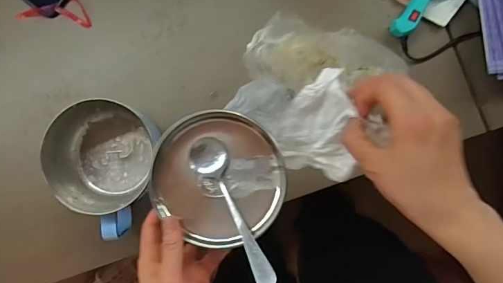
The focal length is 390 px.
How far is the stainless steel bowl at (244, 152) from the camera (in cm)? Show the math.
Endpoints: (217, 109), (217, 249)
Physical size ≈ 14.2 cm
Size in pixels = 249 - 109 = 140 px
Depth = focal length * physical size / size in pixels = 390 * 14.2 / 140 = 39.6 cm
